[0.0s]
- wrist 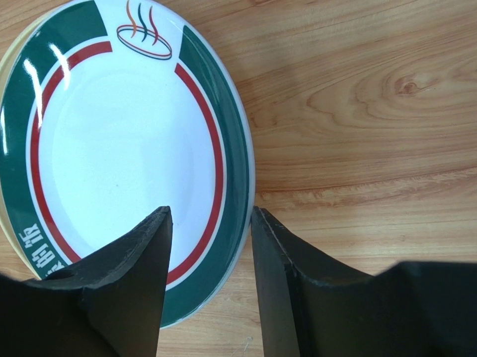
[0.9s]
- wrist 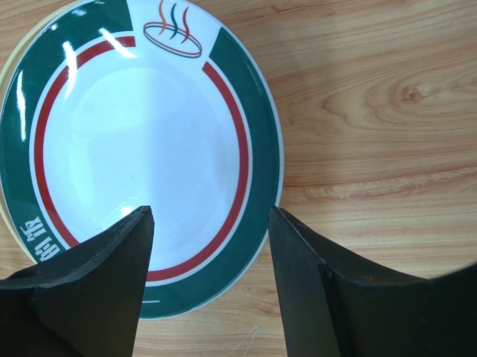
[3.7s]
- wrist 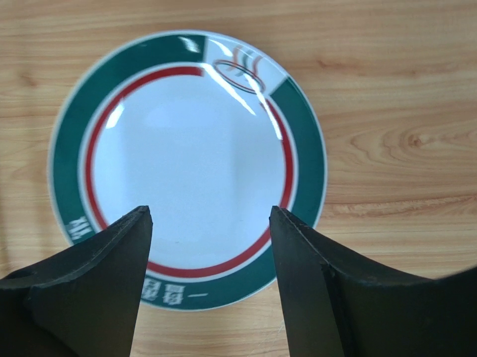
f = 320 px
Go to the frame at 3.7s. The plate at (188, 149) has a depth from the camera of 24.4 cm.
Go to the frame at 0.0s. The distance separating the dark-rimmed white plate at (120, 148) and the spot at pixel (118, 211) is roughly 4.5 cm.
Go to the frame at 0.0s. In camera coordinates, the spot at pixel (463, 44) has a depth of 16.1 cm.
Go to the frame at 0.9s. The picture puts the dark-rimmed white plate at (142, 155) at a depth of 20.6 cm.
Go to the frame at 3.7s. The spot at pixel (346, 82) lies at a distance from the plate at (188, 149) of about 13.5 cm.
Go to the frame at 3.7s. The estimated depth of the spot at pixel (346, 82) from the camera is 25.9 cm.
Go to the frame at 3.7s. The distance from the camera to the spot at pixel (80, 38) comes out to 25.5 cm.
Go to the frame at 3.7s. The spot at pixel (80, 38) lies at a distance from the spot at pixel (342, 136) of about 22.9 cm.
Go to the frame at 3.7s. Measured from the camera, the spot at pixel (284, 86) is 22.8 cm away.
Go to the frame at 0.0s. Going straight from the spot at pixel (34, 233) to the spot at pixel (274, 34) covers 22.0 cm.
